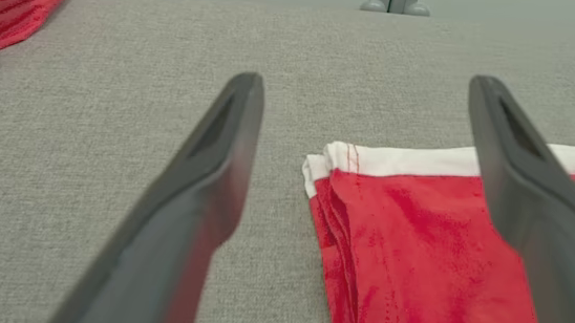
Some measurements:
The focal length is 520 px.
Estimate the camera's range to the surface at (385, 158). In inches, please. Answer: 10.0
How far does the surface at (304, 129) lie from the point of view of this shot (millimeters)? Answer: 292
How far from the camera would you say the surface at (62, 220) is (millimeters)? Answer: 241
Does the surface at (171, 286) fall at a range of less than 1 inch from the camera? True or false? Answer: False.
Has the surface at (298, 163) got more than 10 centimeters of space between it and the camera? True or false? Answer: True.
